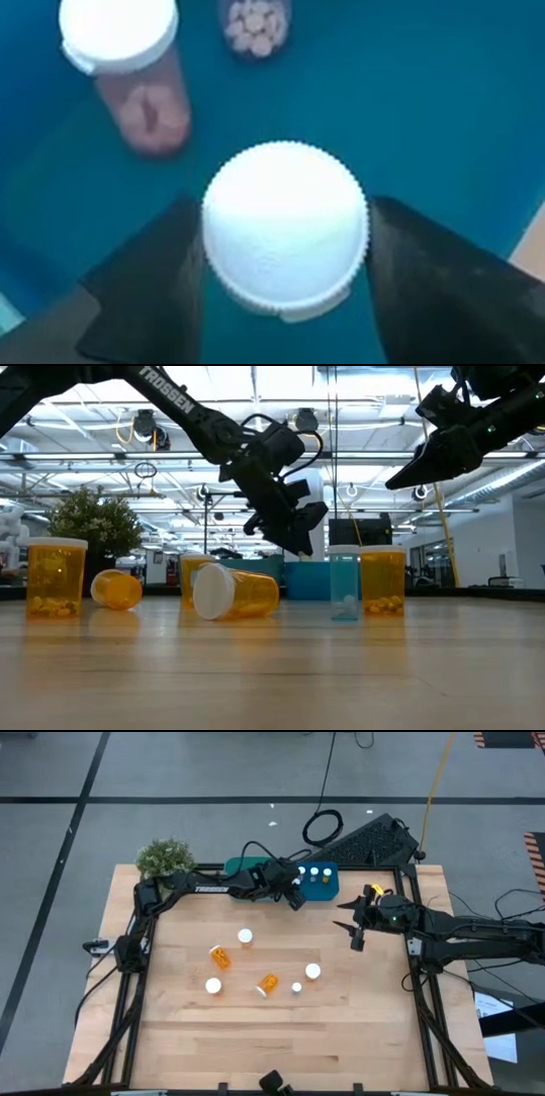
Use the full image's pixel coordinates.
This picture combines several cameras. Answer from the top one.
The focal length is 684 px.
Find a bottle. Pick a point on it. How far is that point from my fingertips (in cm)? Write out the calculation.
Where the fingertips would meet: pixel (289, 231), depth ≈ 11.0 cm
Bottle: pixel (282, 227), depth ≈ 10.2 cm
Ahead = object depth - fingertip depth = 10.2 - 11.0 = -0.8 cm
Right of the fingertips ≈ -0.2 cm
Down from the fingertips ≈ -0.2 cm
Straight-line distance = √(ahead² + right² + down²) = √((-0.8)² + (-0.2)² + (-0.2)²) = 0.8 cm
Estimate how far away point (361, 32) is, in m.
0.22
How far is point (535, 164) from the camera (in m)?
0.15
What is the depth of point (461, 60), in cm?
21.3
